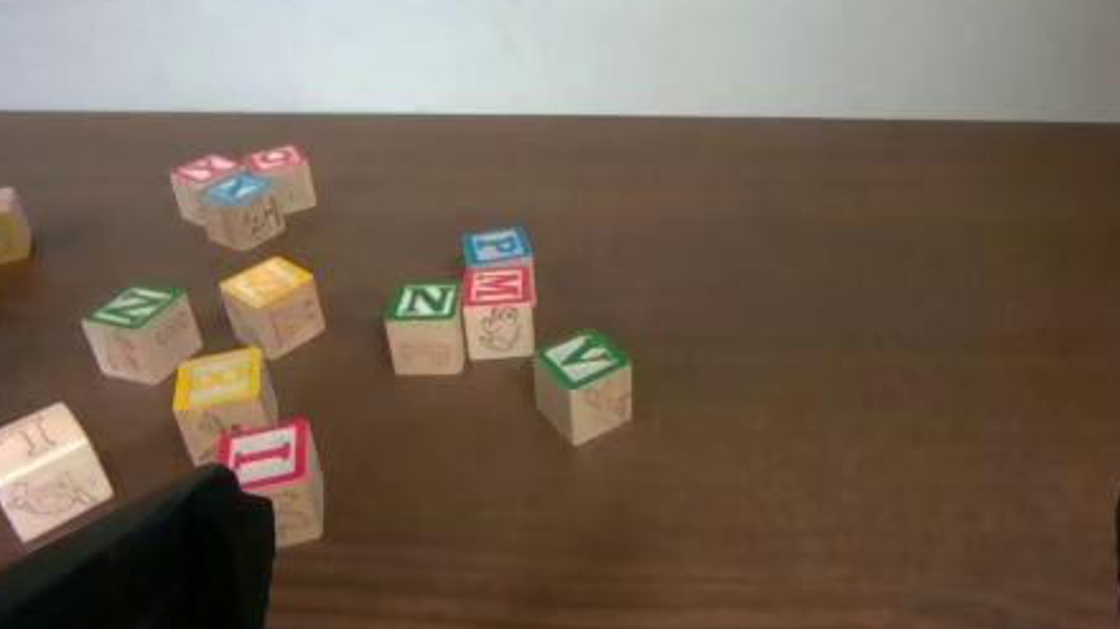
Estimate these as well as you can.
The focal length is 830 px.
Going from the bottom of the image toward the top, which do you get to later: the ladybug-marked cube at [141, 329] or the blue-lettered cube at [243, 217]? the blue-lettered cube
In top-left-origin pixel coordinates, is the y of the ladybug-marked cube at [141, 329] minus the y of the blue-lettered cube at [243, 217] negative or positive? positive
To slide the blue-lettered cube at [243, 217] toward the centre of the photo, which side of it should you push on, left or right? left
